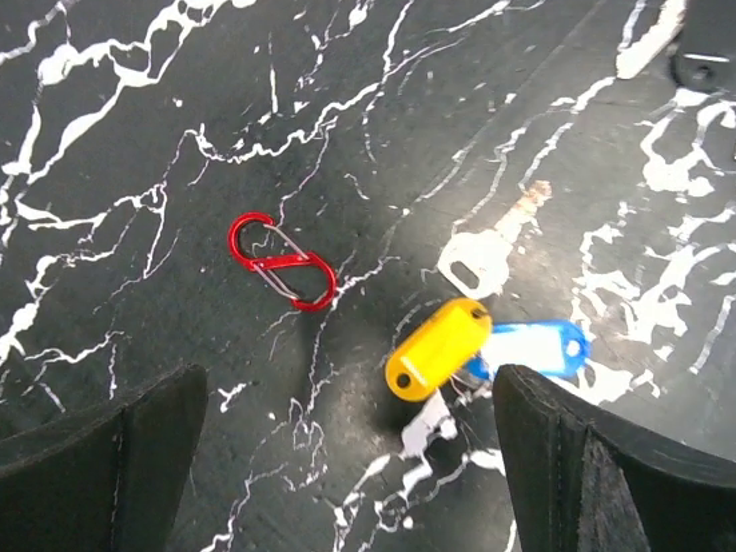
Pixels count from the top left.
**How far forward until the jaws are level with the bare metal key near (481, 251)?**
6.7 cm

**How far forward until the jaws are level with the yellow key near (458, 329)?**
4.2 cm

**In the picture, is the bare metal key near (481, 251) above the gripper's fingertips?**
yes

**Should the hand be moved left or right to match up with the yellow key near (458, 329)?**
right

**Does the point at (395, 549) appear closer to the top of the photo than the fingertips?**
no

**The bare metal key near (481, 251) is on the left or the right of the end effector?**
right

